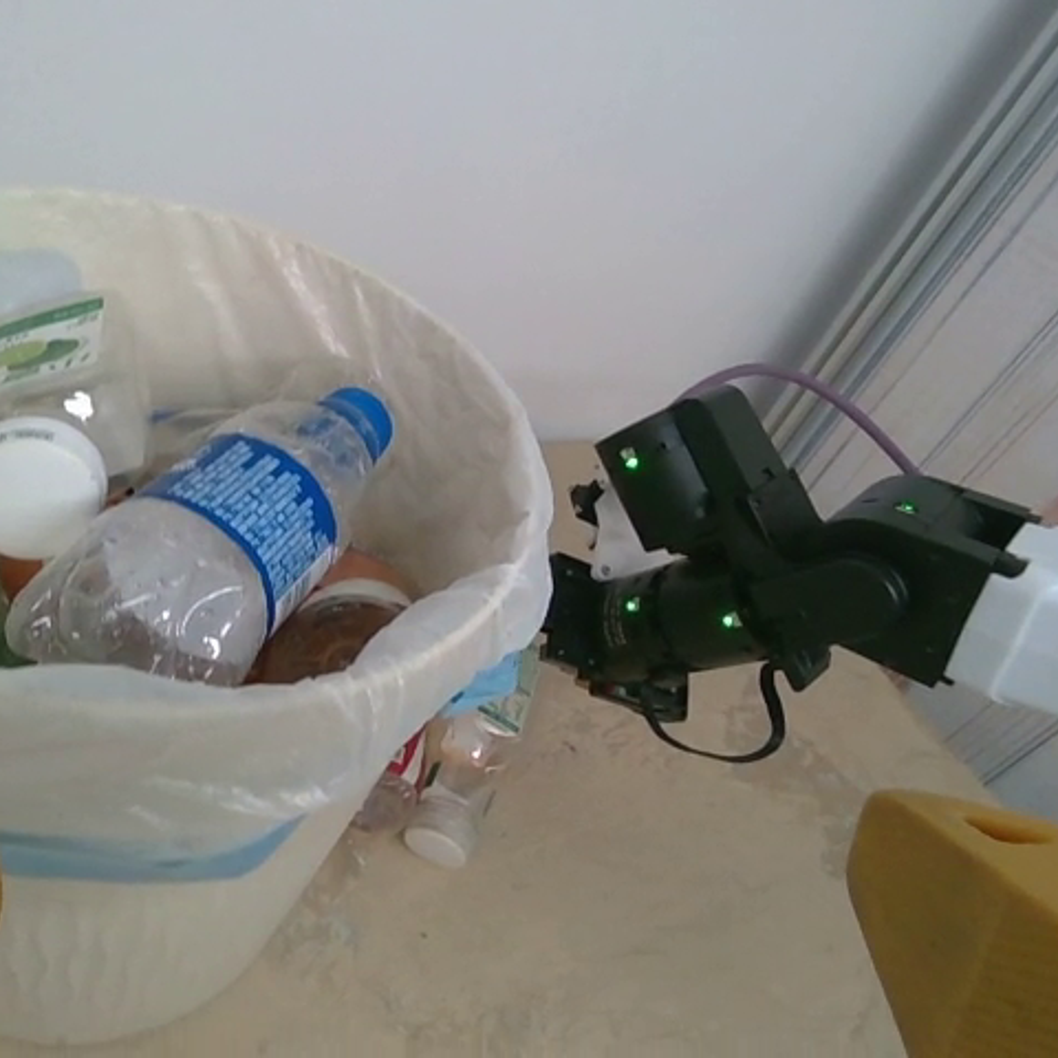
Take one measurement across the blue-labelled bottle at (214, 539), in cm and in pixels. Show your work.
Actual size ≈ 5.4 cm
Opposite edges: (154, 479), (290, 615)
Size in the image = √((290 - 154)² + (615 - 479)²) = 192 px
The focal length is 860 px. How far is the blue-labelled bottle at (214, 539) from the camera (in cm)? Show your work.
Distance from the camera = focal length · actual size / size in the image = 860 · 5.4 / 192 = 24.2 cm
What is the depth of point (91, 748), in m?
0.185
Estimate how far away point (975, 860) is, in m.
0.072
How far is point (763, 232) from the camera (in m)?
0.800
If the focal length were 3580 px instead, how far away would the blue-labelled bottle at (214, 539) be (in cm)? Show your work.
Distance from the camera = focal length · actual size / size in the image = 3580 · 5.4 / 192 = 100.7 cm
